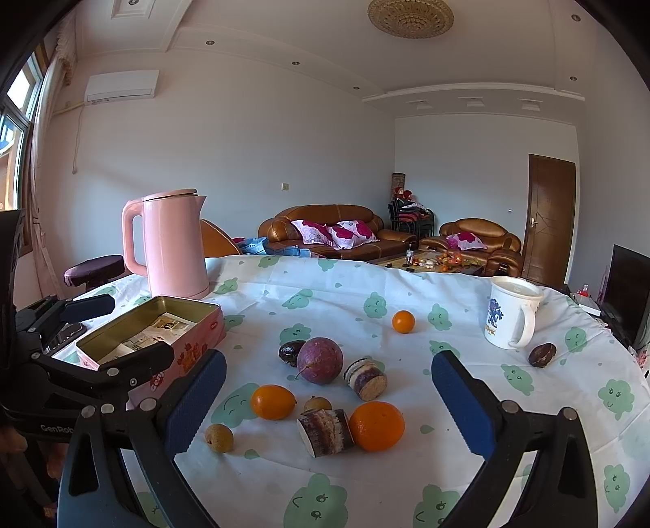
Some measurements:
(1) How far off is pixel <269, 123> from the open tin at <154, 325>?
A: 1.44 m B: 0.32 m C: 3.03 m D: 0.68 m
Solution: C: 3.03 m
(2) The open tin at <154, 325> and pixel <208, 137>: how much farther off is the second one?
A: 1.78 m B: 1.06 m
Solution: A: 1.78 m
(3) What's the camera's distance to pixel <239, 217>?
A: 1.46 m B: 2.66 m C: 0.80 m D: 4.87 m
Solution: B: 2.66 m
